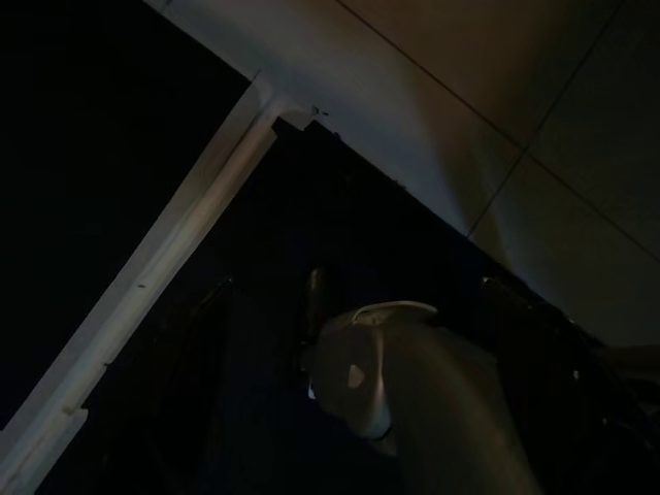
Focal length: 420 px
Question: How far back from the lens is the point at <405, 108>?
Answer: Around 60.8 centimetres.

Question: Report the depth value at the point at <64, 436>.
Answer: Around 51.1 centimetres.

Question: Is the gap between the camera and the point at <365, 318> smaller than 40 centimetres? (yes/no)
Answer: Yes.

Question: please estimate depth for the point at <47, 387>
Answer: Around 50.6 centimetres.

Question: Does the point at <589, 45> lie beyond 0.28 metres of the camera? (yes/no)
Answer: Yes.

